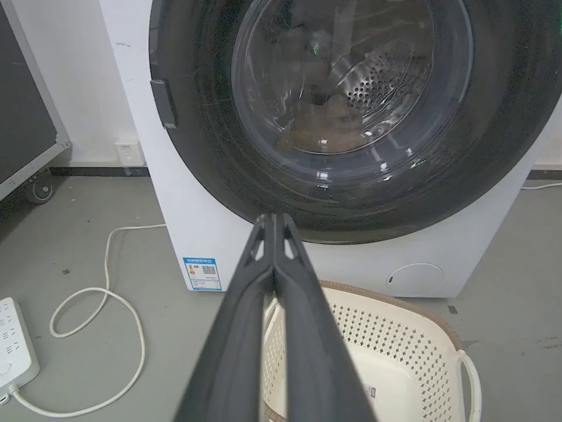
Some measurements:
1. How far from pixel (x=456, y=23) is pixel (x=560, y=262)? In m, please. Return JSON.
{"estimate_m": 0.765}
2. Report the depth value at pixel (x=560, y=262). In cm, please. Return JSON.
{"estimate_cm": 74.0}
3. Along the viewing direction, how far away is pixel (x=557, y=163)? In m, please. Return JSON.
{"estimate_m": 1.004}
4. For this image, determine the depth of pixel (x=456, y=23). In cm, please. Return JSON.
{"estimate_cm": 33.3}
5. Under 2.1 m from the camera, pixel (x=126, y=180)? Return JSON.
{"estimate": true}
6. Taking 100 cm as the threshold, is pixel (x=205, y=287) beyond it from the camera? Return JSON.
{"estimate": false}
